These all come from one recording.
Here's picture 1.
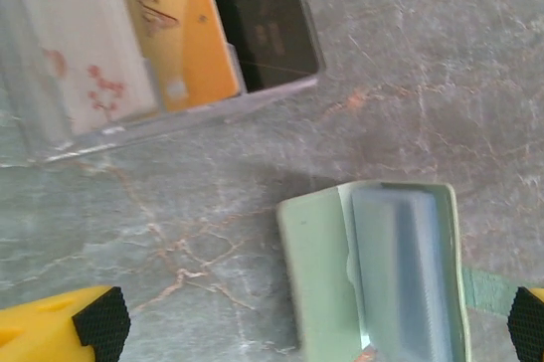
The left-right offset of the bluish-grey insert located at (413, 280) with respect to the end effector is five centimetres right.
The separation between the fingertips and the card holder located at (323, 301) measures fourteen centimetres.
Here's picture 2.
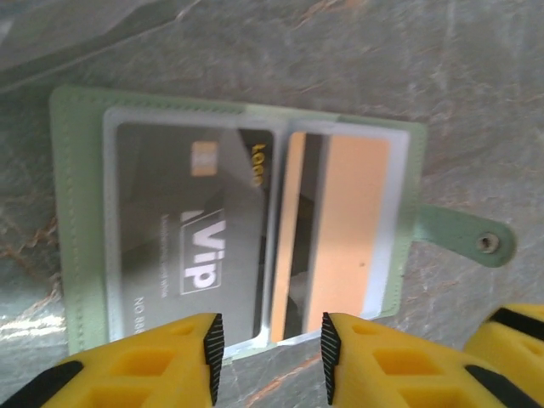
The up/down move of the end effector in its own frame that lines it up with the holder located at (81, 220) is two centimetres up.
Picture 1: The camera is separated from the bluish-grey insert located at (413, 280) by twenty centimetres.
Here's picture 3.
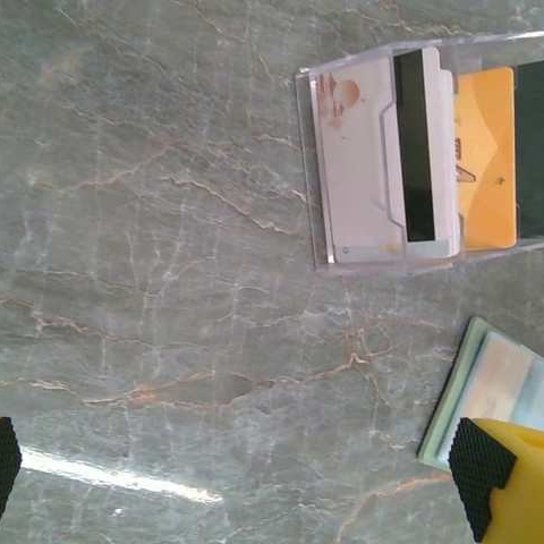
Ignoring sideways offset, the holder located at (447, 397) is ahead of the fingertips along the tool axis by sixteen centimetres.
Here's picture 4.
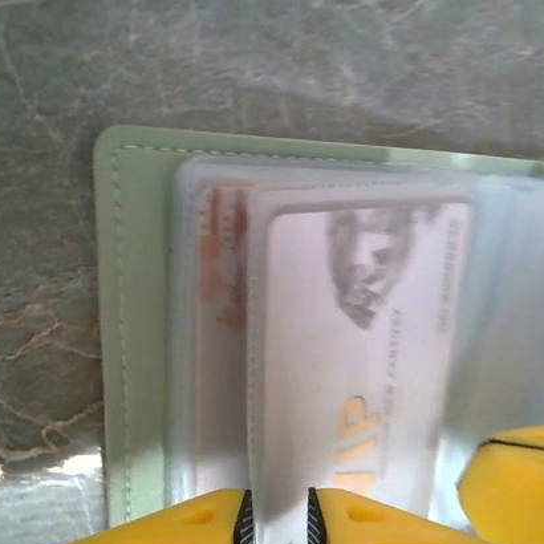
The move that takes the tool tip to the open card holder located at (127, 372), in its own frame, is three centimetres left, two centimetres up and two centimetres forward.
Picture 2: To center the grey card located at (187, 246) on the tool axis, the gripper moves three centimetres left and one centimetre up.
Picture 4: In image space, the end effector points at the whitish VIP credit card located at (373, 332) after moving up.
